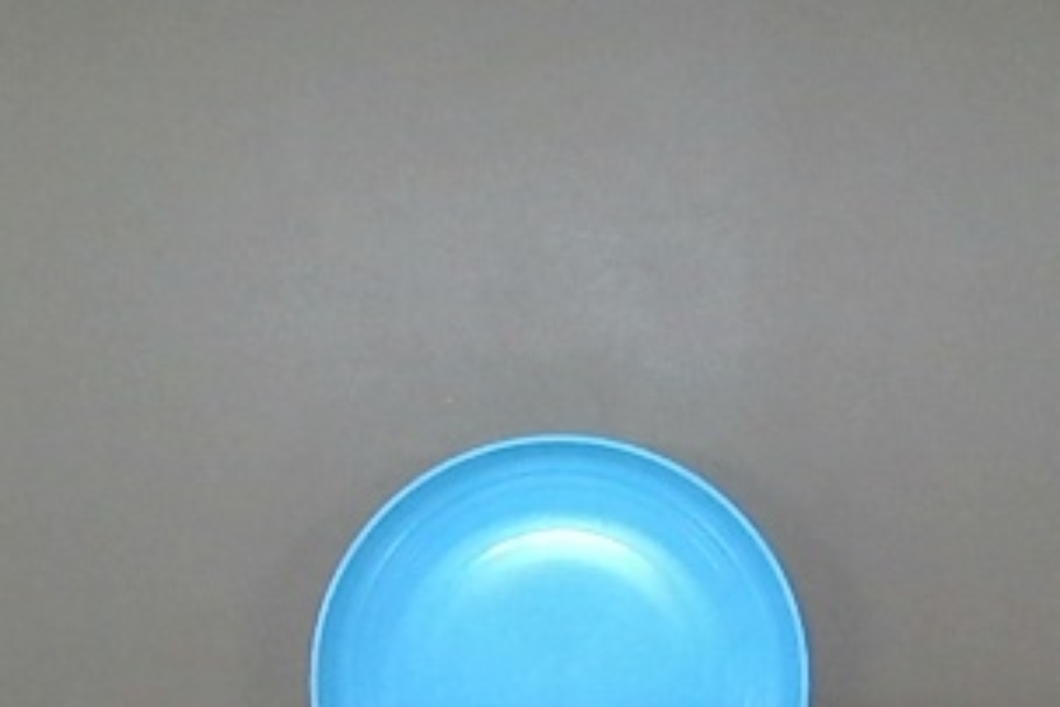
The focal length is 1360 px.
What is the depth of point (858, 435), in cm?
55.6
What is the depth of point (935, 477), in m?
0.557
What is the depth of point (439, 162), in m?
0.550
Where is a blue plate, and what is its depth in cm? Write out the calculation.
Location: (564, 645)
Edge pixels: (313, 682), (806, 682)
Size in the image = 806 − 313 = 493 px
True size ≈ 19.6 cm
Distance from the camera = focal length × true size / size in the image = 1360 × 19.6 / 493 = 54.1 cm
